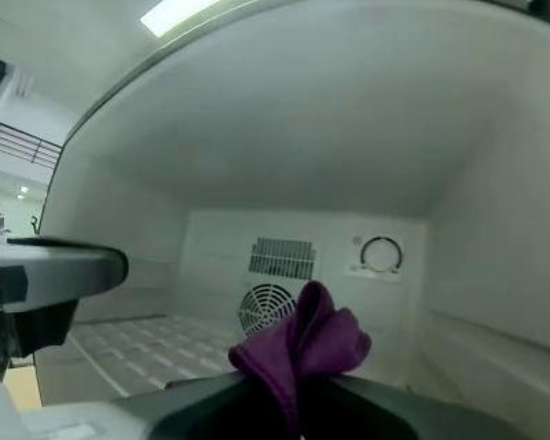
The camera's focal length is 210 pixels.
Query: Range to the point at x=241, y=252?
A: 19.4 centimetres
B: 28.6 centimetres
C: 13.2 centimetres
Result: B
Query: Is the point at x=387, y=110 at a shallower depth than the point at x=325, y=175?
A: No
B: Yes
Result: B
Query: distance camera the point at x=290, y=267
A: 52.0 centimetres
B: 12.0 centimetres
C: 25.0 centimetres
Result: C
Query: Check whether the distance from the camera to the point at x=146, y=333 exceeds 50 centimetres.
A: No
B: Yes
Result: A
Query: Along the viewing direction, how far away is the point at x=310, y=348?
A: 17.1 centimetres
B: 8.6 centimetres
Result: B
